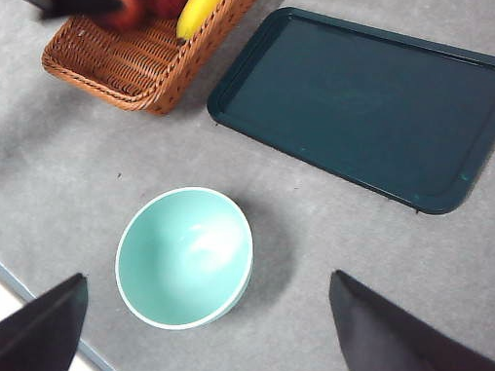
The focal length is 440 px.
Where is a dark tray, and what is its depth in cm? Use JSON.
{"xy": [367, 103], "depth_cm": 41.7}
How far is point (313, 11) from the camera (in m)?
0.495
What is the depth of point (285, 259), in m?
0.383
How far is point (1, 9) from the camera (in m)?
0.710
